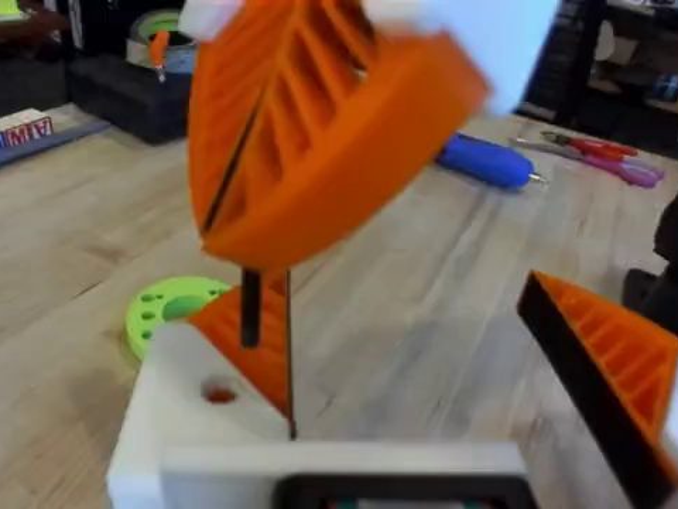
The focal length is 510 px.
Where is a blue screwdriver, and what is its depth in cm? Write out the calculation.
Position in the image: (493, 163)
Edge pixels: (487, 181), (498, 146)
Apparent size = √((498 - 487)² + (181 - 146)²) = 37 px
Physical size ≈ 4.4 cm
Distance from the camera = focal length · physical size / apparent size = 510 · 4.4 / 37 = 60.6 cm
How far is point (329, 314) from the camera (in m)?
0.426
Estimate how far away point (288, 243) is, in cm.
10.3
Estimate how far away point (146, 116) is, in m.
0.614
